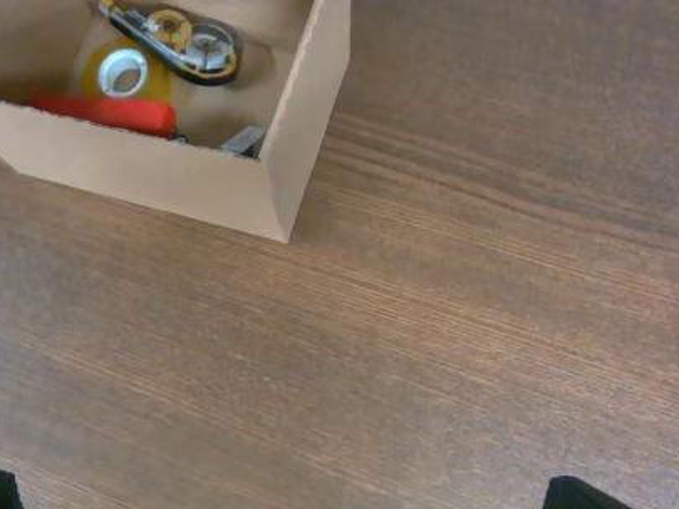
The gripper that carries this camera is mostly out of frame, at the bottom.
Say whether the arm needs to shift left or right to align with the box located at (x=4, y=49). left
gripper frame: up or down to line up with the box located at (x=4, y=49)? up
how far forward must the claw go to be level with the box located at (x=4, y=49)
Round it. 28 centimetres
